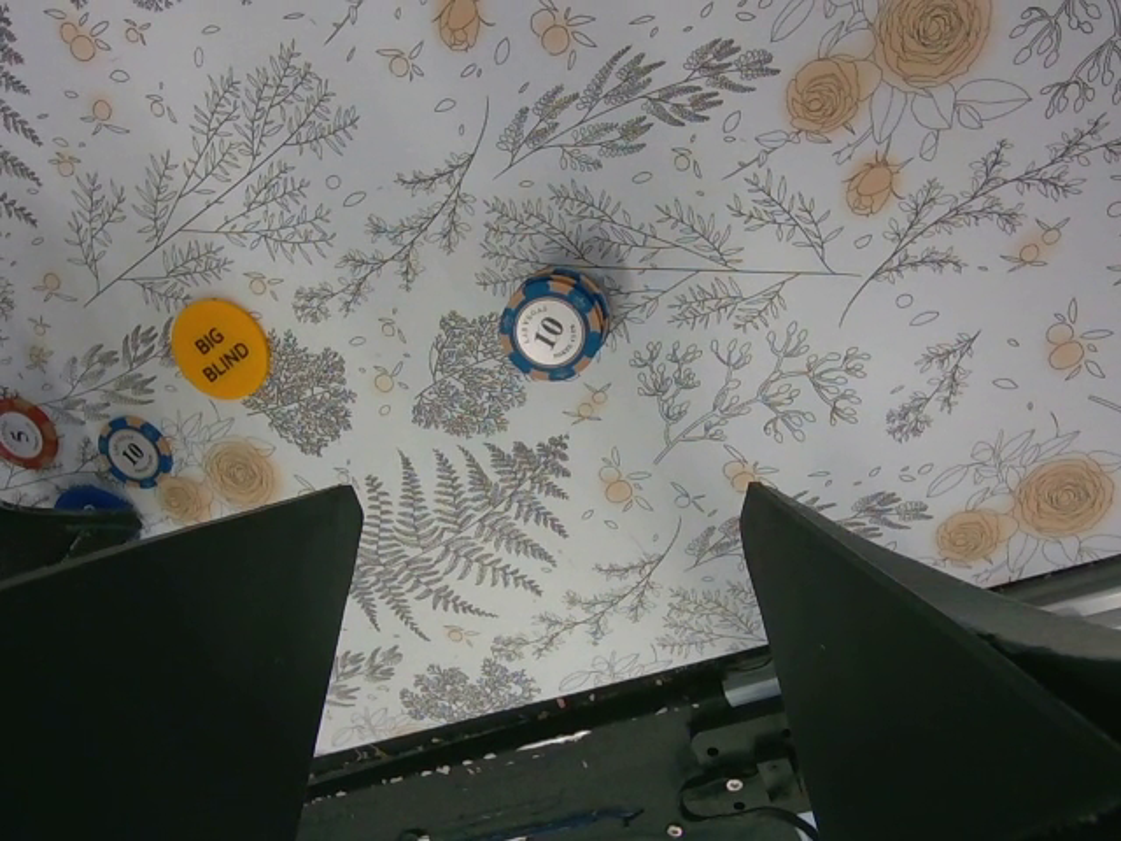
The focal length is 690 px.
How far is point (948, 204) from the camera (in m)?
0.265
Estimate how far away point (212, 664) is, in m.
0.107
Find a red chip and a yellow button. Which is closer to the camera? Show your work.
Red chip: at (28, 437), depth: about 36.1 cm
Yellow button: at (219, 346), depth: about 32.5 cm
Depths: 32.5 < 36.1
Answer: yellow button
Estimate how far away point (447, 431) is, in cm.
32.8
